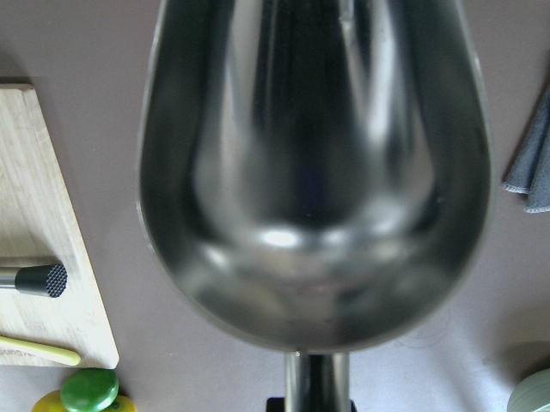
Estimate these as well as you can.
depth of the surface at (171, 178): 16.4 centimetres
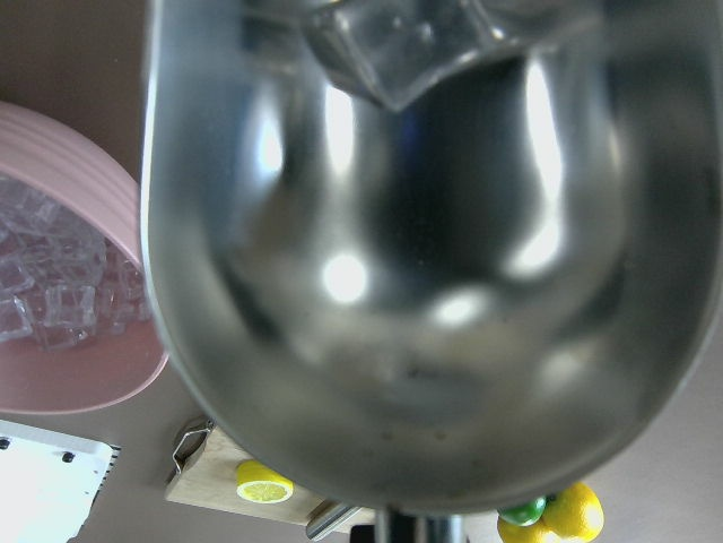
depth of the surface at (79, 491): 58.3 centimetres
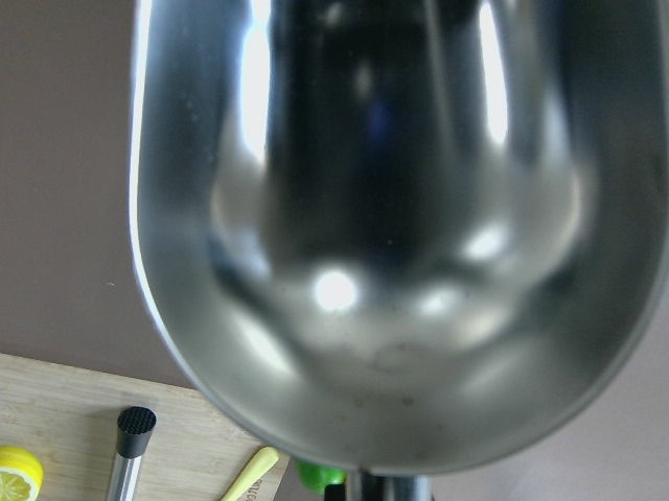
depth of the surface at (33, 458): 44.2 centimetres
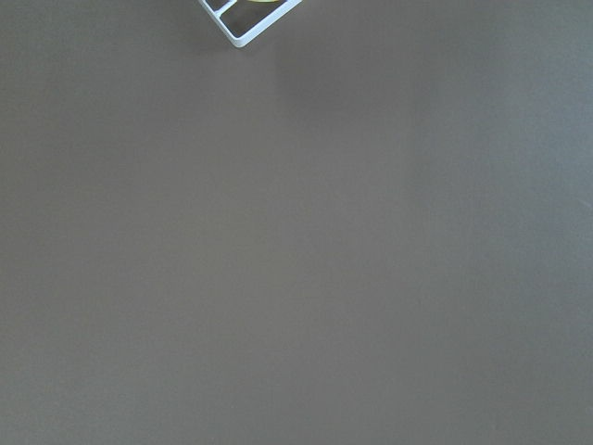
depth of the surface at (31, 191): 30.9 centimetres
